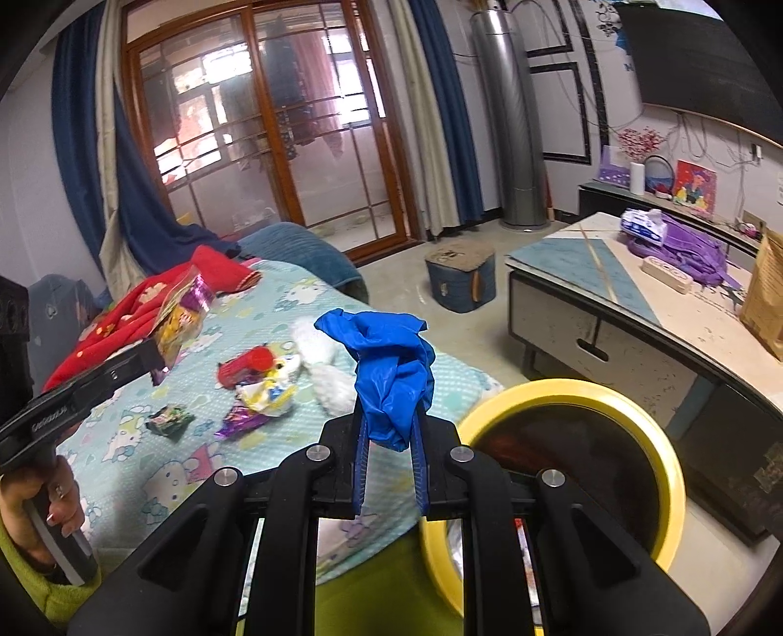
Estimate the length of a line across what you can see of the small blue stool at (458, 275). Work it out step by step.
Actual span ≈ 31.8 cm
Edges: (429, 281), (495, 268)
Span in the image = sqrt((495 - 429)^2 + (281 - 268)^2) = 67 px
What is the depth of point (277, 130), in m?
1.494
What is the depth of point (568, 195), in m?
1.915
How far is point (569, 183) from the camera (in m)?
1.846
